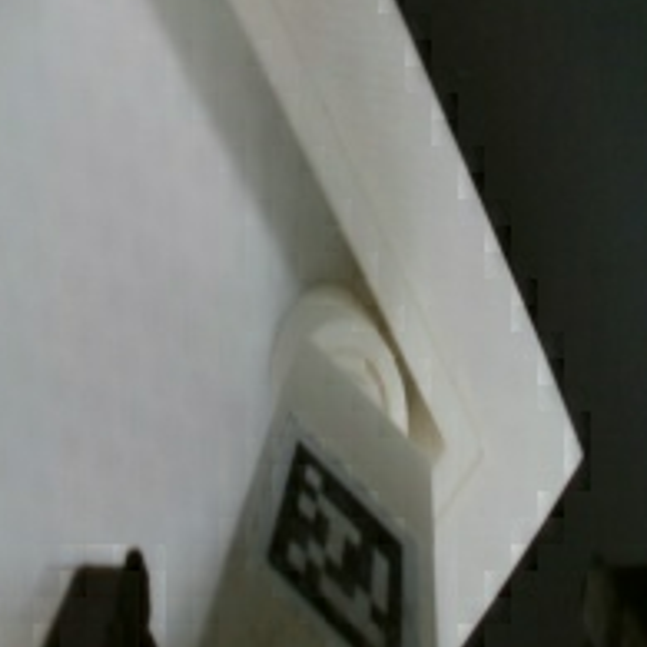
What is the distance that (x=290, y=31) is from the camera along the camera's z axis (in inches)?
4.47

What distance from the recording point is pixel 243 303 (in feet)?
0.480

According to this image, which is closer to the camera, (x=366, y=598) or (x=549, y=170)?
(x=366, y=598)

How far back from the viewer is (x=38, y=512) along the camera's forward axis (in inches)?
5.76

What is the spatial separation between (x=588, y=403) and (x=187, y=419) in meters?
0.123

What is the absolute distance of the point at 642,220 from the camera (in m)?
0.159

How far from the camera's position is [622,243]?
15.9cm

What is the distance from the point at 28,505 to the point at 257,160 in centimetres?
8.3

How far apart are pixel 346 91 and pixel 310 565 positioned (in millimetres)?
63

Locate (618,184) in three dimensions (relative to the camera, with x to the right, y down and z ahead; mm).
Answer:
(89, -24, 157)

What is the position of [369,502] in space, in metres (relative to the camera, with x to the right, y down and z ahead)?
(0.008, 0.018, 0.092)

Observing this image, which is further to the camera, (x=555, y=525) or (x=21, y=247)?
(x=555, y=525)

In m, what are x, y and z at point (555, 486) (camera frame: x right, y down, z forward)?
(0.061, 0.024, 0.137)

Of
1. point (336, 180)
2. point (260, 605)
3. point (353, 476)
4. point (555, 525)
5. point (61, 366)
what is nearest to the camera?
point (260, 605)

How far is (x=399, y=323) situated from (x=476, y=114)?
0.048 meters

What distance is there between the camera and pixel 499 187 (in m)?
0.152

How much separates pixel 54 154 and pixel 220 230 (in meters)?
0.043

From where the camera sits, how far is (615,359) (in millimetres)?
164

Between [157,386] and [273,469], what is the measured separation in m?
0.070

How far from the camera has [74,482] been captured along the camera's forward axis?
5.77 inches

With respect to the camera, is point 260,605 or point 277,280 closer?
point 260,605

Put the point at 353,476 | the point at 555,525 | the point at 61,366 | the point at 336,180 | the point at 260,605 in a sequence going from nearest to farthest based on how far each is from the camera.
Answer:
the point at 260,605 → the point at 353,476 → the point at 336,180 → the point at 61,366 → the point at 555,525

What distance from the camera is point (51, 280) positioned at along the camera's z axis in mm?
139
